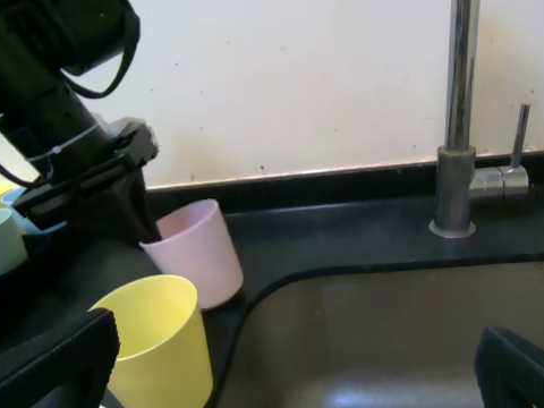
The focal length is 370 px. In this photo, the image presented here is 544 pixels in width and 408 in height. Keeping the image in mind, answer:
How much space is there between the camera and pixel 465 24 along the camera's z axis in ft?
1.060

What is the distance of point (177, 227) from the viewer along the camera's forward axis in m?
0.345

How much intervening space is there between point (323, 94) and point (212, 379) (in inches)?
13.83

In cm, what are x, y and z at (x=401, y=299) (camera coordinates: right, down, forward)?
(11.8, 8.7, 32.8)

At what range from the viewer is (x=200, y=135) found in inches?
20.45

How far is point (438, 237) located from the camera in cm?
37.0

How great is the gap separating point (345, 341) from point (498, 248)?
0.172 metres

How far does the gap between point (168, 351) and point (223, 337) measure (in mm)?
84

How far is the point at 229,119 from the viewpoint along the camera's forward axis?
1.649 ft

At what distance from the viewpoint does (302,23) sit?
438mm

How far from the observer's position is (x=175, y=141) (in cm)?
52.8

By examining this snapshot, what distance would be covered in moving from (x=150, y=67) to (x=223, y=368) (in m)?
0.386

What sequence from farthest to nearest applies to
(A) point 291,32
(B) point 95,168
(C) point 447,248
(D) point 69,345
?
(A) point 291,32 → (C) point 447,248 → (B) point 95,168 → (D) point 69,345

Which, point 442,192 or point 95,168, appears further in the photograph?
point 442,192

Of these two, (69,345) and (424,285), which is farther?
(424,285)

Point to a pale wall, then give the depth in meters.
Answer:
[309, 78], 0.464 meters

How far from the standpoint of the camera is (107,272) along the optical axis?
0.428 metres

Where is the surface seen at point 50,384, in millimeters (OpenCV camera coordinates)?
(-44, 36, 75)
